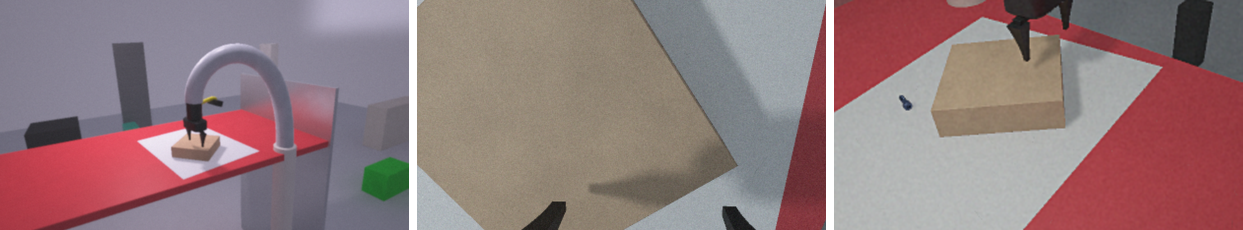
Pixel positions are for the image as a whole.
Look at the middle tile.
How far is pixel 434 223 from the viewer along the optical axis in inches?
9.81

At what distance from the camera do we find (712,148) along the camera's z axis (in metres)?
0.16

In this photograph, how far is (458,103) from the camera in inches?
6.52

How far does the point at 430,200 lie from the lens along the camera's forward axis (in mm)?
243

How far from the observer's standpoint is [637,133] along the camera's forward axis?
0.521ft

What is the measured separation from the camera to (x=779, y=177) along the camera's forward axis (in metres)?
0.20

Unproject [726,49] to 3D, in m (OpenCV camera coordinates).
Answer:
(0.069, -0.042, 0.183)

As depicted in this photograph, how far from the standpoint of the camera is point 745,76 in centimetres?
18.6

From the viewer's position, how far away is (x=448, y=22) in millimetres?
154

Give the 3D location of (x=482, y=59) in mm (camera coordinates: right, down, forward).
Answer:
(-69, -28, 157)

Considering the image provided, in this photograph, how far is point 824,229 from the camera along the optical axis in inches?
47.96

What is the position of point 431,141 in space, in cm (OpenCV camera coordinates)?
(-10.5, 1.6, 17.4)
